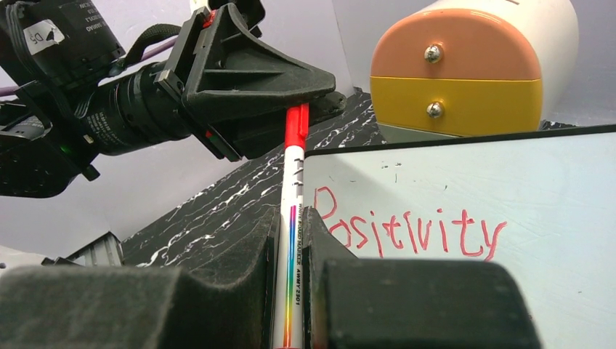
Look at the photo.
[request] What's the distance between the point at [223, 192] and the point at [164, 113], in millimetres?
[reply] 470
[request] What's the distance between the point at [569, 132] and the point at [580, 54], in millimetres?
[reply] 402
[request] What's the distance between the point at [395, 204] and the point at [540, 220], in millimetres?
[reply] 105
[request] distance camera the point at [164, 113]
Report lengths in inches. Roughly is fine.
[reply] 9
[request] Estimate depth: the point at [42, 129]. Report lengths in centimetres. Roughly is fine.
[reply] 23
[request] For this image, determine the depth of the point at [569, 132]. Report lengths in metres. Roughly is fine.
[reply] 0.22
